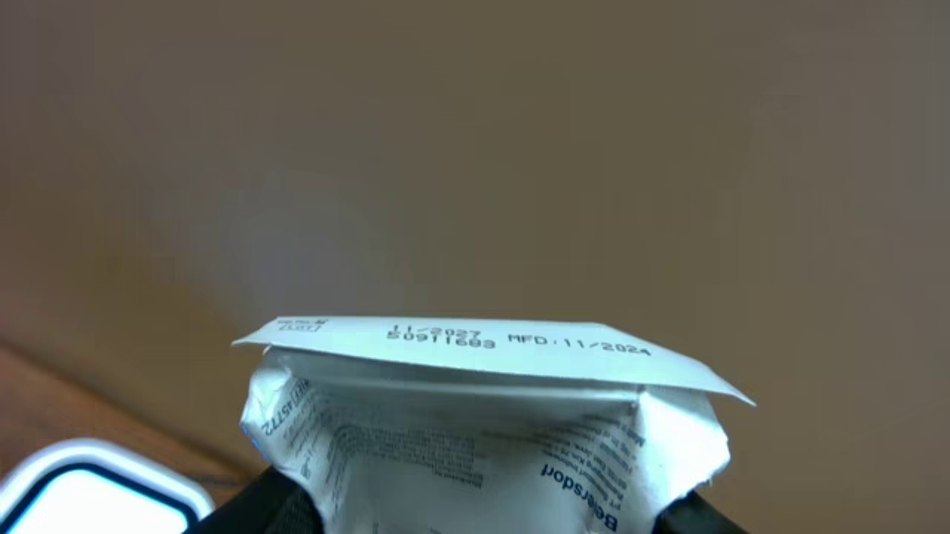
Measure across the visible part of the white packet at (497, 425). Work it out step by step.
True span ≈ 6.6 cm
Opposite edges: (242, 425), (719, 425)
Apparent span = 719 - 242 = 477 px
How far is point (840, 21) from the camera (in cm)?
16.1
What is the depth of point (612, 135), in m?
0.188
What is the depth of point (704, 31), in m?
0.167
